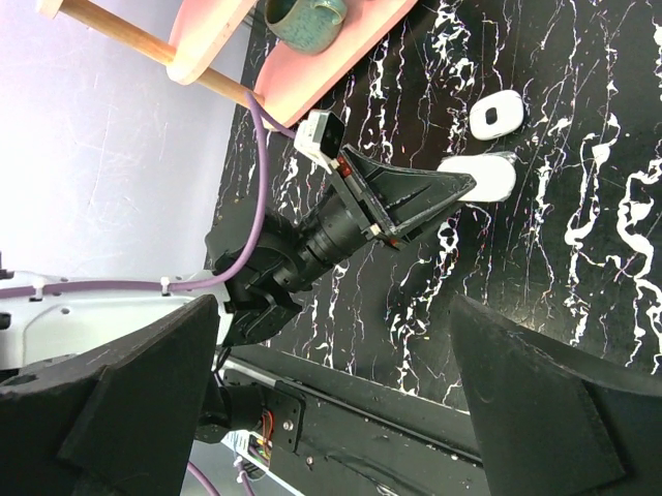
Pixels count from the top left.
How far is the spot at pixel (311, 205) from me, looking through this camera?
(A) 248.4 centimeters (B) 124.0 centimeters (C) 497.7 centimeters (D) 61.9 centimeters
(D) 61.9 centimeters
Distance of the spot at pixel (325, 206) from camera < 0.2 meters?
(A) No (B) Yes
(A) No
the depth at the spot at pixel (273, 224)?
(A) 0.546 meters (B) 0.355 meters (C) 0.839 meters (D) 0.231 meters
(B) 0.355 meters
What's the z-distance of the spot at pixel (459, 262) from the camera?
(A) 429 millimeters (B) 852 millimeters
(A) 429 millimeters
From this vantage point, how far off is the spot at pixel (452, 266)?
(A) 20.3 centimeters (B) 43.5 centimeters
(B) 43.5 centimeters
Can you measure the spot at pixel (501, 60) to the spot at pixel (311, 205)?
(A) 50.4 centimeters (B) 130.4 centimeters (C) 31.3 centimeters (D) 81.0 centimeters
(C) 31.3 centimeters
